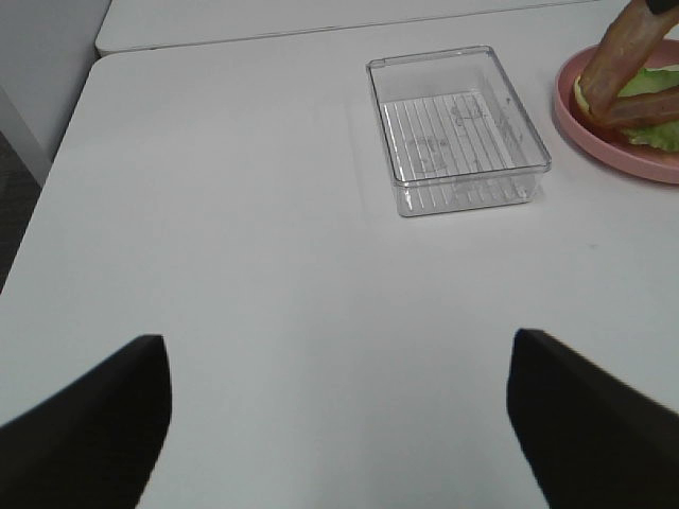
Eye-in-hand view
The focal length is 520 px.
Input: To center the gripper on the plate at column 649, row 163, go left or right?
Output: right
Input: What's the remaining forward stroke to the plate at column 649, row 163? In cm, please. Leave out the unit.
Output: 35.0
